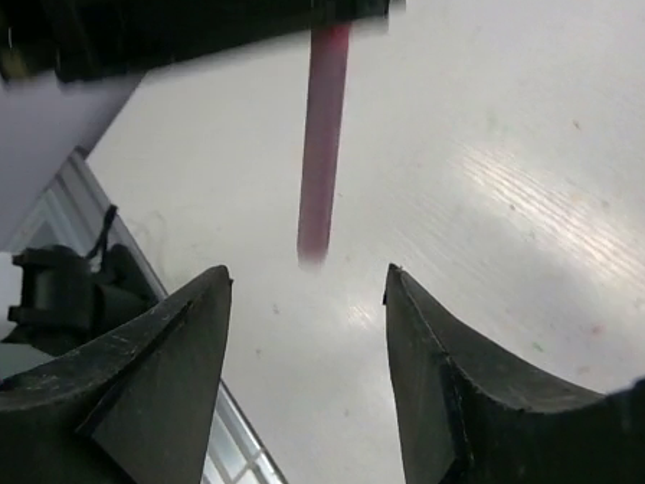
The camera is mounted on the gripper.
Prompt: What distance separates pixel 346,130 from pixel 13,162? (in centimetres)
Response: Around 47.1 cm

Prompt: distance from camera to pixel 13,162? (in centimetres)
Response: Around 72.9 cm

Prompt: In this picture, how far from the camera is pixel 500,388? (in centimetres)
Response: Around 7.5 cm

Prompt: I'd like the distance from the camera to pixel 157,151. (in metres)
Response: Around 0.672 m

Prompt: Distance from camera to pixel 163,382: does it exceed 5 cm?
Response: Yes

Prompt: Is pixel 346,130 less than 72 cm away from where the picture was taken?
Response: Yes

